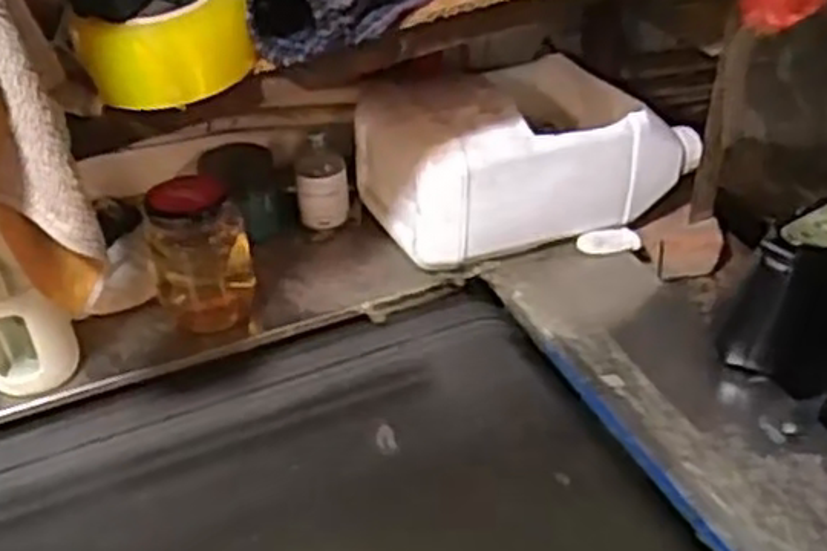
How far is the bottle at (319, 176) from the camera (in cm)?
96.1
